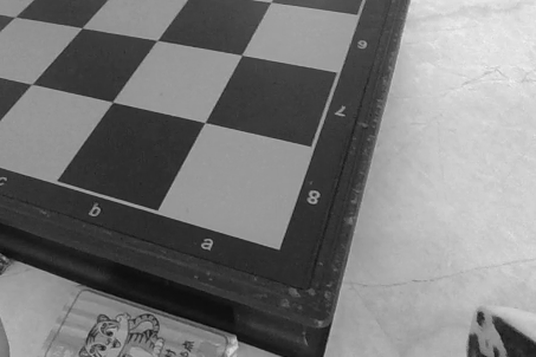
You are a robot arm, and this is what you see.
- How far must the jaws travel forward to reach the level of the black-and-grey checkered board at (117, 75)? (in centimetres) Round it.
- 12 centimeters
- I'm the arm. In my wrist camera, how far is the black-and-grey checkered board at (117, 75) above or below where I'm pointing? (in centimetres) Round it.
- up: 2 centimeters
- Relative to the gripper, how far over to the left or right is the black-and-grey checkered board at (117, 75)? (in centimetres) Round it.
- left: 5 centimeters
